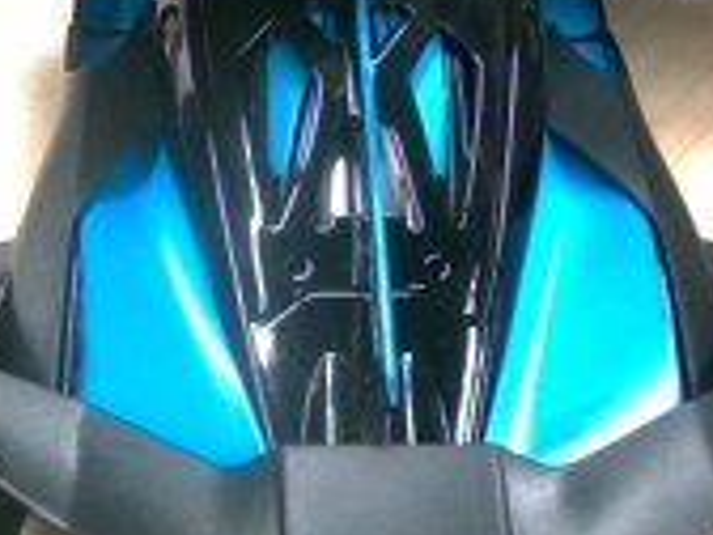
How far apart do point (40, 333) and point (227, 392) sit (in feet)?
0.051

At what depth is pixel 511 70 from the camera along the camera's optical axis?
87mm

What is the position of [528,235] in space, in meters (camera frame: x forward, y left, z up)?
(0.081, -0.015, 0.003)

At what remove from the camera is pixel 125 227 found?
3.05 inches

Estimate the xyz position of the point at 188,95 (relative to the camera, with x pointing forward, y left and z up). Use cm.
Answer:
(8.4, 1.6, 1.6)

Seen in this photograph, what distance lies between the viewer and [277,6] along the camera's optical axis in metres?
0.085

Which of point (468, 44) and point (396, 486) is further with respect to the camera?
point (468, 44)

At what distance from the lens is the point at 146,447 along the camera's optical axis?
6.5 centimetres

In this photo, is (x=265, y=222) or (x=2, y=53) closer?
(x=265, y=222)

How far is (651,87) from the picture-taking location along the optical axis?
0.136m

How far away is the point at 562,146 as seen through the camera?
3.39 inches

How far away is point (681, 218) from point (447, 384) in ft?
0.090

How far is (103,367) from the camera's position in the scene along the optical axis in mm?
71

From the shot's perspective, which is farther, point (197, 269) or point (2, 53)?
point (2, 53)

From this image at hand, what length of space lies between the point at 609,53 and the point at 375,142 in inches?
1.13

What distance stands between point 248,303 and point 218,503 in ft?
0.061

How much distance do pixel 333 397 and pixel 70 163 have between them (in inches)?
1.24

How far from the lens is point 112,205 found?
7.8 cm

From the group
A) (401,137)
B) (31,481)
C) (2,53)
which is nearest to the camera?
(31,481)

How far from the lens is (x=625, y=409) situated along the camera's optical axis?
0.074 metres

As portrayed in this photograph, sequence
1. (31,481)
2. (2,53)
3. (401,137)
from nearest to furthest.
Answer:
1. (31,481)
2. (401,137)
3. (2,53)

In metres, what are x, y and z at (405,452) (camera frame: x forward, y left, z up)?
(0.067, -0.003, -0.013)
